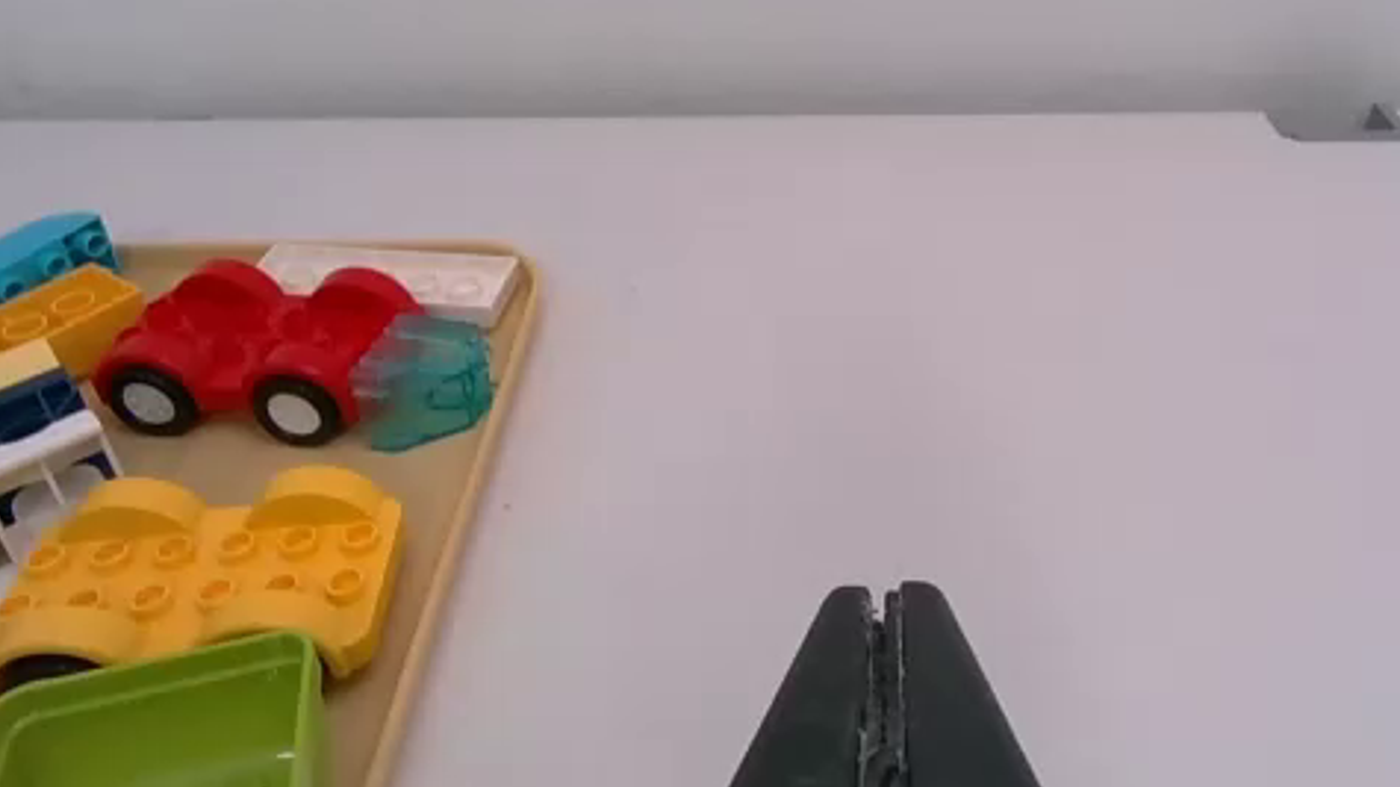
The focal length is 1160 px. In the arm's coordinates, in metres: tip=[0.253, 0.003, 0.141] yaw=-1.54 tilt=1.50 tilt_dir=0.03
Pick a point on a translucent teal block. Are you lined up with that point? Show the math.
Translucent teal block: pixel (425, 381)
Spot straight below the gripper: below the image
Error right in the image ≈ -0.140 m
Error up in the image ≈ 0.223 m
Image right, in the arm's axes = (cos(yaw), sin(yaw)) = (cos(-1.54), sin(-1.54)) = (0.031, -1.000)
Image up, in the arm's axes = (-sin(yaw), cos(yaw)) = (1.000, 0.031)
Move = error right × image right + error up × image up = -0.140 × (0.031, -1.000) + 0.223 × (1.000, 0.031) = (0.219, 0.147) m
Target = tip + move = (0.253, 0.003) + (0.219, 0.147) = (0.472, 0.150) m
Distance to move = √(0.219² + 0.147²) = 0.264 m
Lined up (within 0.02 m)? 0.264 ≥ 0.02, so no
